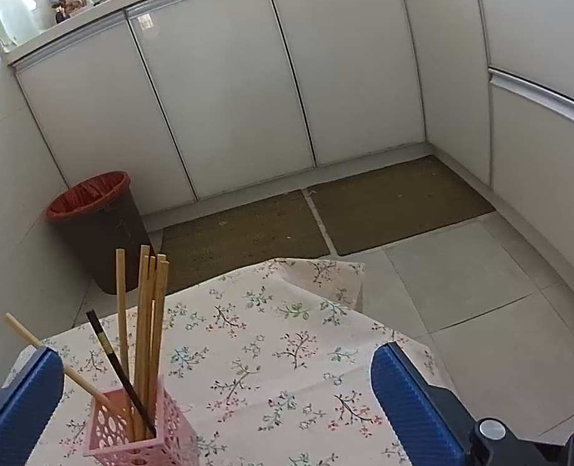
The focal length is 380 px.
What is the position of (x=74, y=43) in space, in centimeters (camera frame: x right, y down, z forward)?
(-58.7, -56.2, 88.7)

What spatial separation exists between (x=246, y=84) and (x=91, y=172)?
567 mm

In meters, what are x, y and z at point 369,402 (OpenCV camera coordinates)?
(0.091, 0.171, 0.363)

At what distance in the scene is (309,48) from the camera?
40.57 inches

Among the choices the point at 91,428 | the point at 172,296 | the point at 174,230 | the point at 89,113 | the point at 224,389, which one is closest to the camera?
the point at 91,428

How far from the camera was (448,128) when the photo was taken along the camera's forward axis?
1.066 metres

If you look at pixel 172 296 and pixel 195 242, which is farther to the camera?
pixel 195 242

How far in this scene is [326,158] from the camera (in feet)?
4.070

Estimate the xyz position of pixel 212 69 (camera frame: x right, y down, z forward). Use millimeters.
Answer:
(-198, -472, 1020)

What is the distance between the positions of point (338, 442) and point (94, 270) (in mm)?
914

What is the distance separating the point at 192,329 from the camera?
49.0 cm

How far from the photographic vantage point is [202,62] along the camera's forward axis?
39.44 inches

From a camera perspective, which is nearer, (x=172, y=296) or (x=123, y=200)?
(x=172, y=296)

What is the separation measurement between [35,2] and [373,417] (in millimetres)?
1656

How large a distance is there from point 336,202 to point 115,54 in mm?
803

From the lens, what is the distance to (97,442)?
27.3 centimetres

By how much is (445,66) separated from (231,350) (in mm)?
928

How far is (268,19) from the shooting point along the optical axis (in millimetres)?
967

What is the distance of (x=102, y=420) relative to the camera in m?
0.301

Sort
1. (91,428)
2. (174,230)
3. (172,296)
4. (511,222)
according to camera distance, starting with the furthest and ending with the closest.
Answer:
(174,230) > (511,222) > (172,296) > (91,428)

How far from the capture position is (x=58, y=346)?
512 millimetres

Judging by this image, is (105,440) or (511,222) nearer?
(105,440)

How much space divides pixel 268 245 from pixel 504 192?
2.185 feet
